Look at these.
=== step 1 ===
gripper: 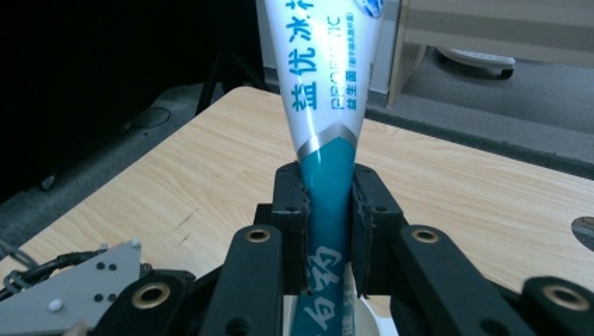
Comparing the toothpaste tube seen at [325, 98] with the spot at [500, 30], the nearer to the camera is the toothpaste tube seen at [325, 98].
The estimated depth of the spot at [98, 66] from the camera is 120.2 cm.
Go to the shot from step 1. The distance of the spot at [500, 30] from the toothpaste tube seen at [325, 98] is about 139.1 cm.
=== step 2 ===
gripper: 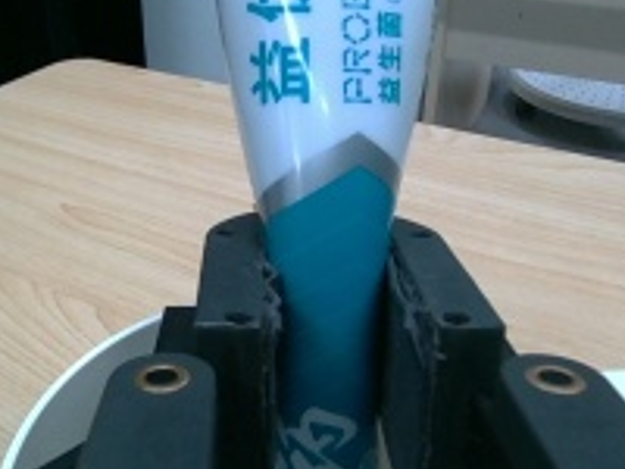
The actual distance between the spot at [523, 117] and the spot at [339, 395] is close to 204.4 cm.
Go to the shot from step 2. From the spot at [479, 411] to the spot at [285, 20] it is 5.2 cm.
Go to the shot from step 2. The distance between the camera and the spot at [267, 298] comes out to 8.3 cm.
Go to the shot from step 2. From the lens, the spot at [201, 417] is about 6.3 cm away.
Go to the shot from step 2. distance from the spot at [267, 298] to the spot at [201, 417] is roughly 2.2 cm
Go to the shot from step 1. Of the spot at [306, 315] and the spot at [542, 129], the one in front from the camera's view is the spot at [306, 315].
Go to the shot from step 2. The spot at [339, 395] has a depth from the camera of 9.1 cm.
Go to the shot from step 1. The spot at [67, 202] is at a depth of 125.2 cm.
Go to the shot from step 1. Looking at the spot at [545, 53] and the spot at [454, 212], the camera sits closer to the spot at [454, 212].
